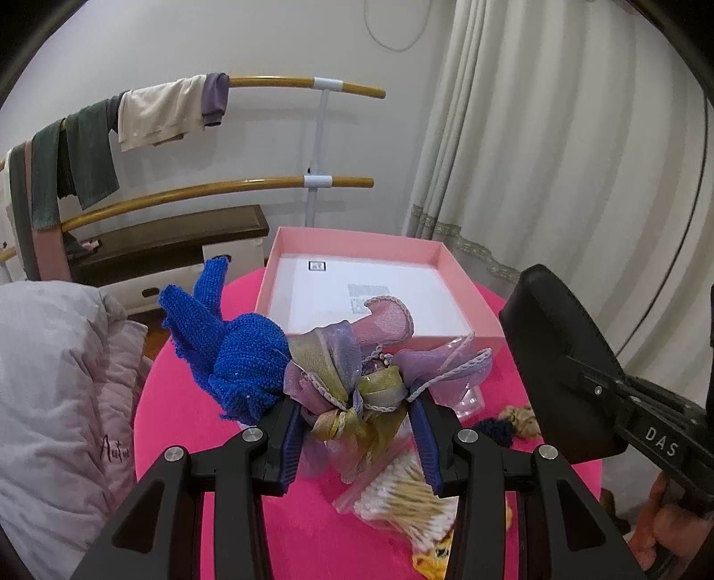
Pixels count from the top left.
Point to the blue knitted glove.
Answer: (232,352)
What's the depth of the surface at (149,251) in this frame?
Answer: About 0.860 m.
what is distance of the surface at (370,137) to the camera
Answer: About 1.215 m.
